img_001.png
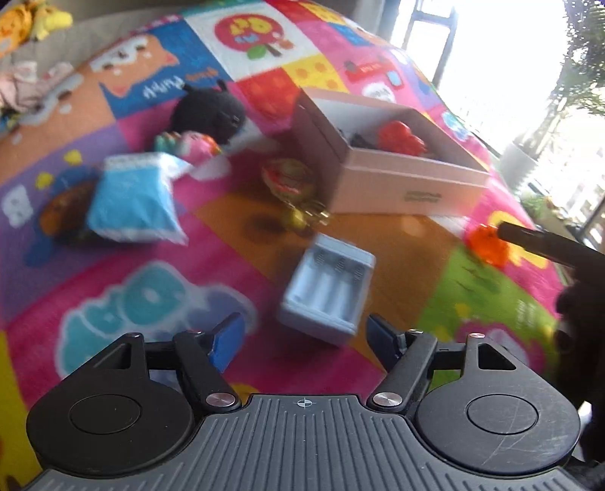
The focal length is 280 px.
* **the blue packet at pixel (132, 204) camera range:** 17.0 cm
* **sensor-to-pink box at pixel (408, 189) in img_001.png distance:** 25.9 cm
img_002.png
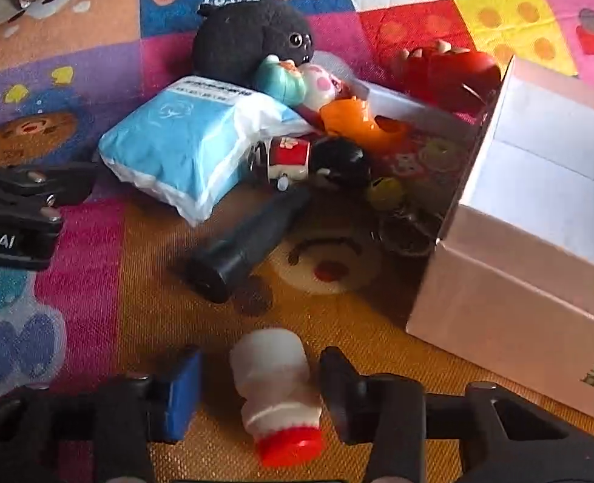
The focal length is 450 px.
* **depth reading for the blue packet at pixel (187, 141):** 20.6 cm
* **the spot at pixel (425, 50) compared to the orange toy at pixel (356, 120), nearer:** The orange toy at pixel (356, 120)
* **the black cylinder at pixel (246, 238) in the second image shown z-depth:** 19.4 cm
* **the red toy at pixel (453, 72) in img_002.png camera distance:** 26.9 cm
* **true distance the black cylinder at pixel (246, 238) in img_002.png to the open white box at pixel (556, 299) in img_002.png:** 12.7 cm
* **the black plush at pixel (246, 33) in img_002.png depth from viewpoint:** 27.7 cm
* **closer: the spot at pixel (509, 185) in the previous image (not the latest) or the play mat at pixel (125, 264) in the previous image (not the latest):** The play mat at pixel (125, 264) in the previous image (not the latest)
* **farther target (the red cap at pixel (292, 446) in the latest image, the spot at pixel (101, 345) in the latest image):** The spot at pixel (101, 345) in the latest image
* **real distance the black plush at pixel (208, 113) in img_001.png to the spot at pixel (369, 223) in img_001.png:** 20.5 cm
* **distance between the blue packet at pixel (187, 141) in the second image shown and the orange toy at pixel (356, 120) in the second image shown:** 9.4 cm
